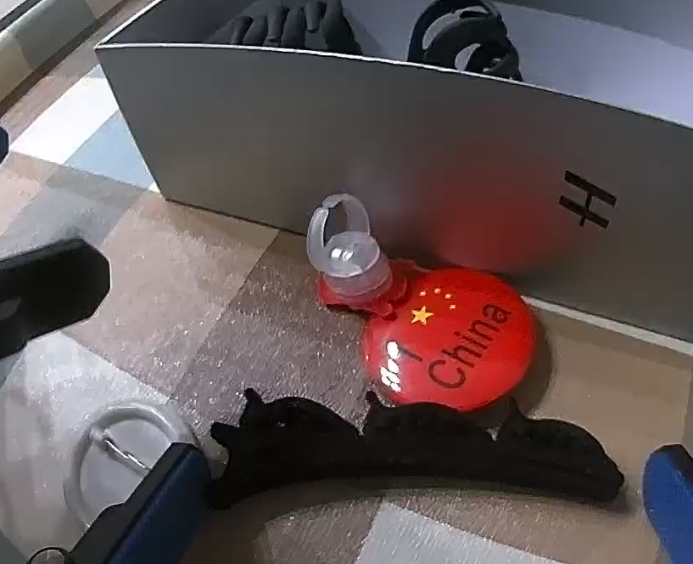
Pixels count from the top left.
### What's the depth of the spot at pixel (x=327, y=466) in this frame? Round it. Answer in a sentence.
The distance from the camera to the spot at pixel (x=327, y=466) is 11 centimetres.

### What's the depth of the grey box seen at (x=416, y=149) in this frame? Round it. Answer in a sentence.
The distance from the camera to the grey box seen at (x=416, y=149) is 11 centimetres.

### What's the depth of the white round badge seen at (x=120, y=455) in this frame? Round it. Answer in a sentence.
The distance from the camera to the white round badge seen at (x=120, y=455) is 13 centimetres.

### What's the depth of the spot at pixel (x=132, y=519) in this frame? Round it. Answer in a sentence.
The distance from the camera to the spot at pixel (x=132, y=519) is 8 centimetres.

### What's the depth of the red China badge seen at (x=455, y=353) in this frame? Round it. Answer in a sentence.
The distance from the camera to the red China badge seen at (x=455, y=353) is 12 centimetres.

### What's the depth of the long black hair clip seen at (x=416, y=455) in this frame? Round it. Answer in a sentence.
The distance from the camera to the long black hair clip seen at (x=416, y=455) is 11 centimetres.

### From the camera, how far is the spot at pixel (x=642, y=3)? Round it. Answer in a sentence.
The camera sees the spot at pixel (x=642, y=3) at a depth of 14 centimetres.

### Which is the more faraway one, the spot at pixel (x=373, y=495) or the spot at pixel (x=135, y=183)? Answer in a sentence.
Looking at the spot at pixel (x=373, y=495) and the spot at pixel (x=135, y=183), the one further back is the spot at pixel (x=135, y=183).

